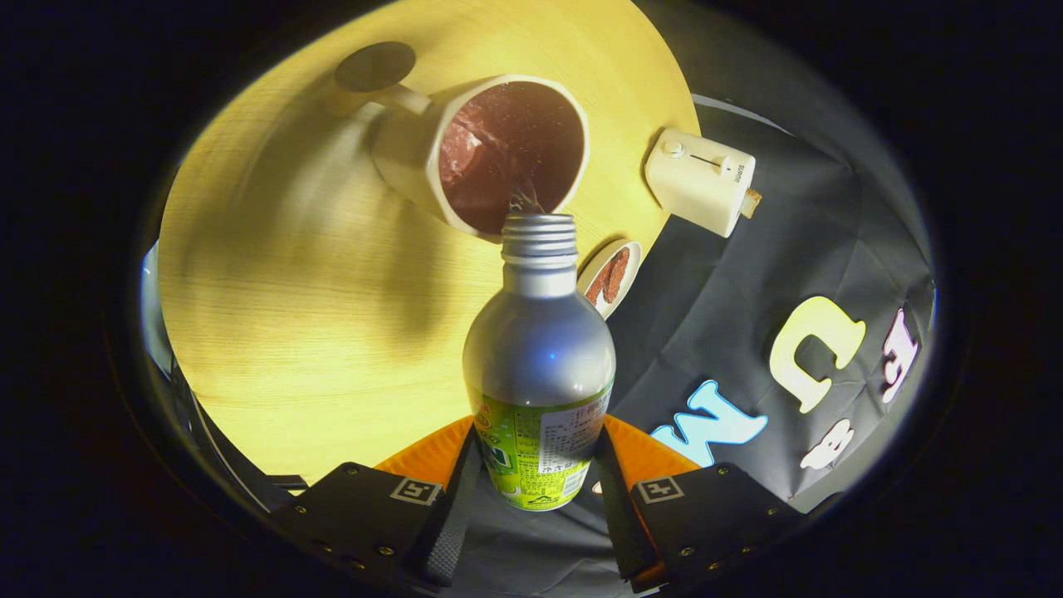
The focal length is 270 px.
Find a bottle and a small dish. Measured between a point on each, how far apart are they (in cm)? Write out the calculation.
Bottle: pixel (538, 365), depth ~ 8.5 cm
Small dish: pixel (610, 276), depth ~ 48.0 cm
Difference across the image ~ 16.0 cm
Depth difference = 48.0 - 8.5 = 39.5 cm
Distance = sqrt(difference across the image**2 + depth difference**2) = sqrt(16.0**2 + 39.5**2) = 42.6 cm
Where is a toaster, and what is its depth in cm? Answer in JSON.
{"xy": [699, 180], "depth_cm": 29.2}
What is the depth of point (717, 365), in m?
0.592
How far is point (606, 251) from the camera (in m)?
0.407
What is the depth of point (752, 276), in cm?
54.2
